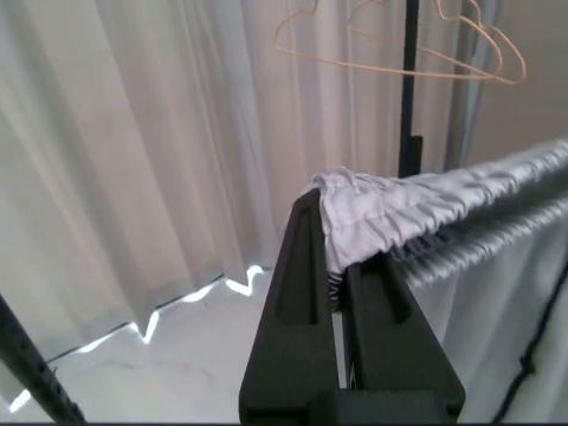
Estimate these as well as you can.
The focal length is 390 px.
**Question:** The surface at [117, 91] or the surface at [342, 36], which one's closer?
**Answer:** The surface at [117, 91].

**Question:** Give me the range from the camera to the surface at [501, 95].
**Answer:** 1.51m.

**Question:** What's the depth to the surface at [494, 71]?
**Answer:** 1.50m.

**Question:** What distance is the surface at [367, 37] from the camera at?
**Answer:** 1.40m.

**Question:** Quick one: depth of the surface at [225, 81]?
**Answer:** 1.21m.

**Question:** What's the range from the camera to the surface at [150, 134]?
**Answer:** 1.17m.

